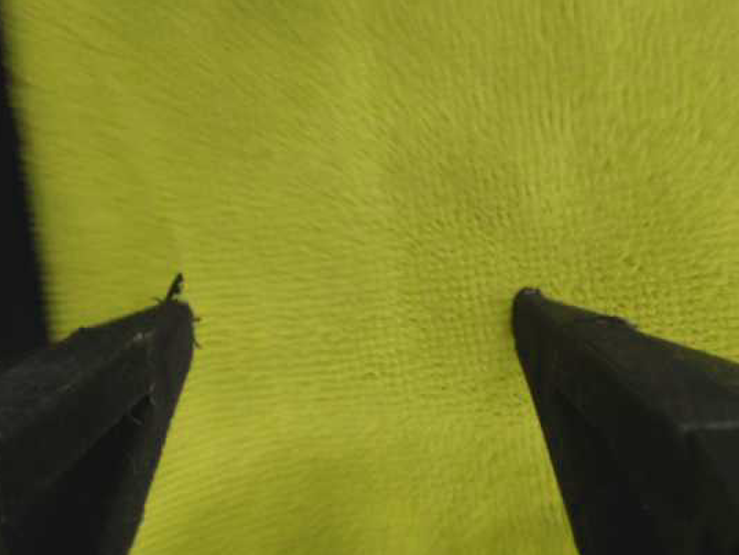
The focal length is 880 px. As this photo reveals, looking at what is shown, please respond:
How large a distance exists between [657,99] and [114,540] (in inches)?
4.74

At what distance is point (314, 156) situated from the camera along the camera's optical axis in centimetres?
17.3

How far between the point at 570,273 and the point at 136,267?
8.8 centimetres

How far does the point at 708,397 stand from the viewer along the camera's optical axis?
104 millimetres

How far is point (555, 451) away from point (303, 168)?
7.3 cm

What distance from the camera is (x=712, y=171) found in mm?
163

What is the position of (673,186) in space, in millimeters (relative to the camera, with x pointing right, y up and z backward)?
(57, 17, -164)

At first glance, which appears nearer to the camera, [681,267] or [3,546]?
[3,546]

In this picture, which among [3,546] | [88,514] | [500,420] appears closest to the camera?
[3,546]

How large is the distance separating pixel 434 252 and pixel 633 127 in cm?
4.4

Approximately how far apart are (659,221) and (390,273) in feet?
0.172

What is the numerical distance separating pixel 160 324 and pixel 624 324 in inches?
2.94

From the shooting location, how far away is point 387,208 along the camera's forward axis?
17.2 cm

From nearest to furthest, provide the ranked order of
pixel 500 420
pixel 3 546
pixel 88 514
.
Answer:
pixel 3 546 → pixel 88 514 → pixel 500 420

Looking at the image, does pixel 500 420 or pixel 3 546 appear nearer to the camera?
pixel 3 546

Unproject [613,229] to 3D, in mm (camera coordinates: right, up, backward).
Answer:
(46, 9, -167)

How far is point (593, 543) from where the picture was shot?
12.8 centimetres

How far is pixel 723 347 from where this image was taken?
0.167 meters

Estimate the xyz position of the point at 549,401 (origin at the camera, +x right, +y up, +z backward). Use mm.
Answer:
(30, -21, -146)

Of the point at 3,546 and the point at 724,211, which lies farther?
the point at 724,211

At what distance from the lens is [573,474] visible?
0.447ft

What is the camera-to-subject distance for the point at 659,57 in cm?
16.1

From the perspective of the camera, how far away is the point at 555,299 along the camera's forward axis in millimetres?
155
